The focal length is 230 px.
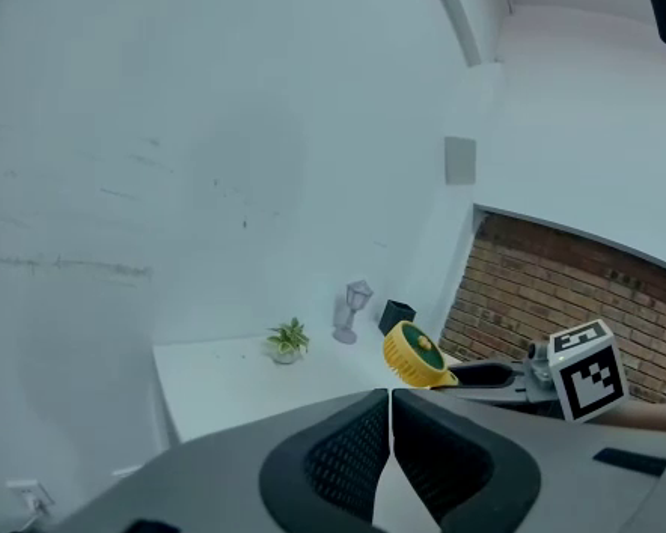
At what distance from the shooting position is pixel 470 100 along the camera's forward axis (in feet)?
2.560

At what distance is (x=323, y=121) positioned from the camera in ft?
1.607

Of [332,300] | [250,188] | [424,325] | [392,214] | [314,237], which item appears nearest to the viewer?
[250,188]

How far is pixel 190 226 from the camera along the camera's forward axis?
39.1 cm

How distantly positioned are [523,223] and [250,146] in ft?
3.862

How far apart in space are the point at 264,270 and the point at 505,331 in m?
1.086

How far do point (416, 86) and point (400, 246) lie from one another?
0.592 m

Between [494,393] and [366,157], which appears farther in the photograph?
[366,157]

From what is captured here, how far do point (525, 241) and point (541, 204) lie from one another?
21.7 cm

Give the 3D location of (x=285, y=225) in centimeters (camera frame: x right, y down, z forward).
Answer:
(-10.8, -9.3, 52.1)

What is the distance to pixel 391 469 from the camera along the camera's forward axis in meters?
0.253

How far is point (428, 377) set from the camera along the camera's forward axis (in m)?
0.201

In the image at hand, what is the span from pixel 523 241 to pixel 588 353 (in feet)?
3.494

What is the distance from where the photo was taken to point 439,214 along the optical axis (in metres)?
0.977

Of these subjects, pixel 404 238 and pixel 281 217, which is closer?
pixel 281 217

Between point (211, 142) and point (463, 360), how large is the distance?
1.299 m

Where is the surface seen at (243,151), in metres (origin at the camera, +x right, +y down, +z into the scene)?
(-0.173, -0.214, 0.408)

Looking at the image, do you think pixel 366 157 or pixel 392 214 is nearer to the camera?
pixel 366 157

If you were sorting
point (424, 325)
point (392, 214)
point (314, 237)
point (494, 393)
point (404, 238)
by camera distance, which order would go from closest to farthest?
point (494, 393), point (314, 237), point (392, 214), point (404, 238), point (424, 325)

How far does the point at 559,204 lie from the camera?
2.150ft

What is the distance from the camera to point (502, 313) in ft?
2.937

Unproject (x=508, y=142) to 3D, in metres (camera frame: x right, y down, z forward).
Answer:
(0.807, -0.628, 0.817)

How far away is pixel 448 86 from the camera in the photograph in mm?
758
